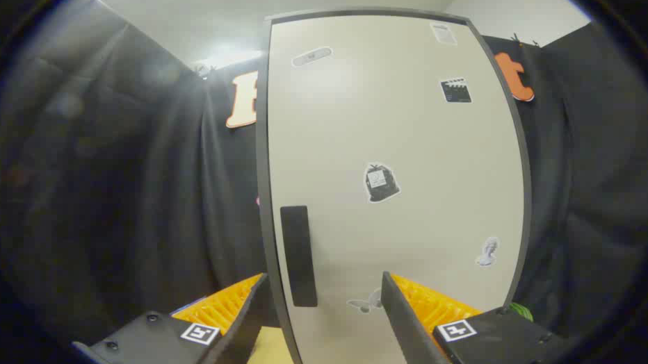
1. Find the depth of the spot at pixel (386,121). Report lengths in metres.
Somewhere near 0.201 m.
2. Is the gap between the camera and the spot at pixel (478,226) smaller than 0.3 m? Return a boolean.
True
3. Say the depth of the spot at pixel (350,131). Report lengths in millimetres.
Somewhere near 204 mm.
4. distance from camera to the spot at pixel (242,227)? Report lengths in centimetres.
Roughly 71.5 cm.
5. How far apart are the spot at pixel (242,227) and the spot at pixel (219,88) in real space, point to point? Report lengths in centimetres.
About 66.2 cm, straight-line.
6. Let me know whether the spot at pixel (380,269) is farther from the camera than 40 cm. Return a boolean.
False
